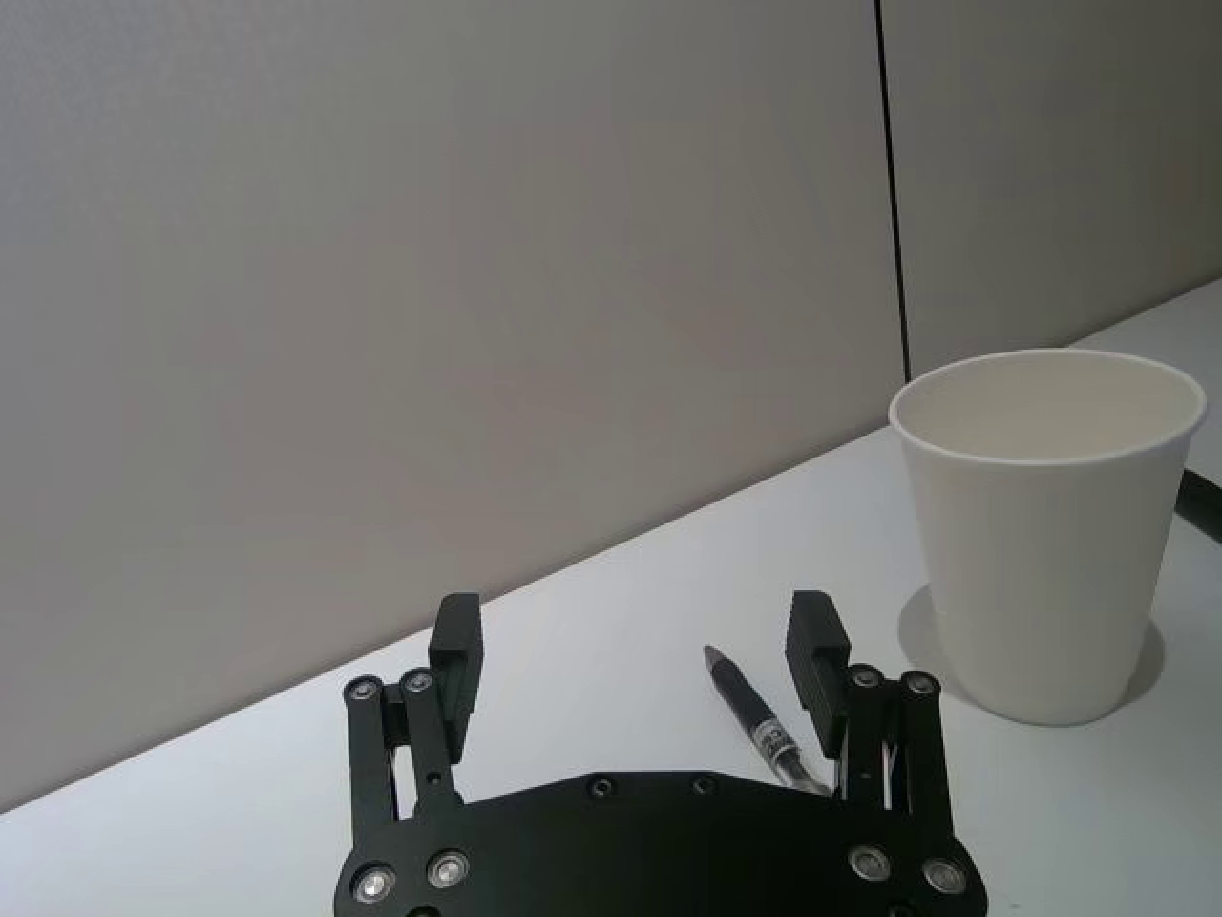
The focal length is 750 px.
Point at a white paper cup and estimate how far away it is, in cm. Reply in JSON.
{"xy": [1072, 591], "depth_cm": 23.5}
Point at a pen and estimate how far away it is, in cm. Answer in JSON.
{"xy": [774, 744], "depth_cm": 27.0}
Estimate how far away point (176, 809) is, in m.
0.329
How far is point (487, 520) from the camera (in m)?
0.410
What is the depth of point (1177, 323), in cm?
52.3
